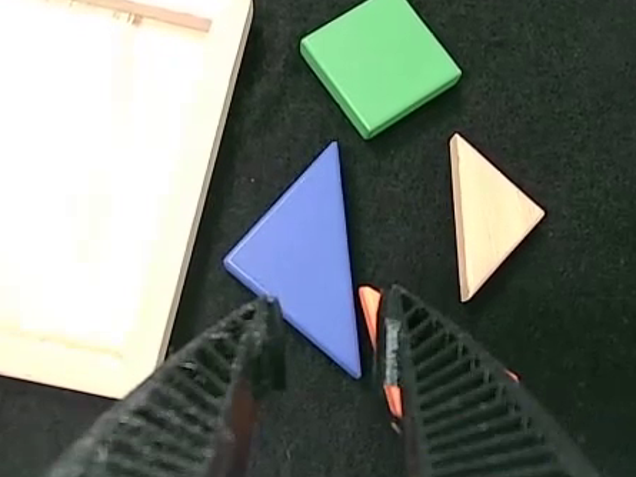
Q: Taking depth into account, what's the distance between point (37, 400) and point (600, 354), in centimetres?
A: 15.4 centimetres.
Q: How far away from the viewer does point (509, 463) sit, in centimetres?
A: 9.3 centimetres.
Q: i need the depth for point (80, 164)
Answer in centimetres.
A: 18.6 centimetres.
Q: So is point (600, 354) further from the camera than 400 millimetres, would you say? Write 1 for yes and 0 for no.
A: 0
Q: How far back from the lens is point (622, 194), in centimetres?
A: 19.6 centimetres.
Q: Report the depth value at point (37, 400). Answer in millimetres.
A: 172 millimetres.
